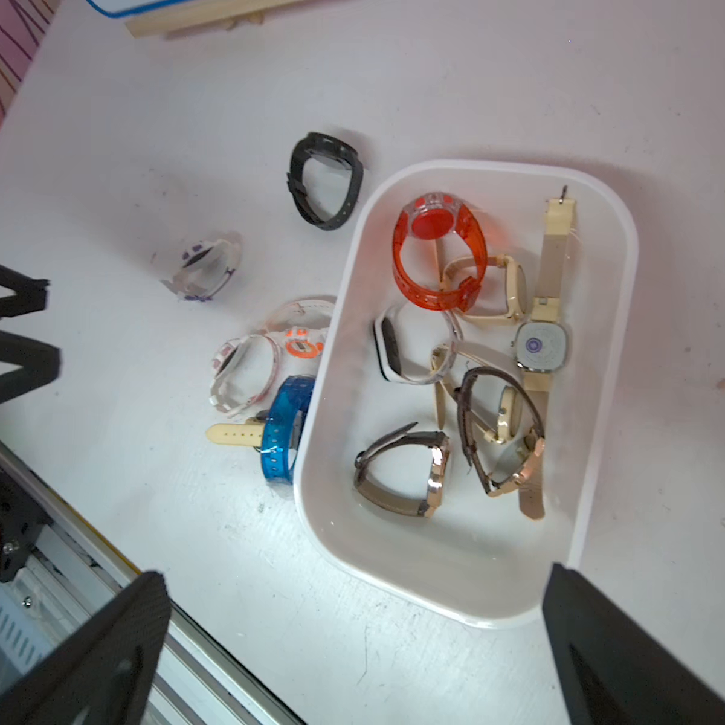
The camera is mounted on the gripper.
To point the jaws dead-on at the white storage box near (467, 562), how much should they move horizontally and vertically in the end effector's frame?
6.8 centimetres to the right, 14.4 centimetres down
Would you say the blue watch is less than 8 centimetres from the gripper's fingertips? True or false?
false
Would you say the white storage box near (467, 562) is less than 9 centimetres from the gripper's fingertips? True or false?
false
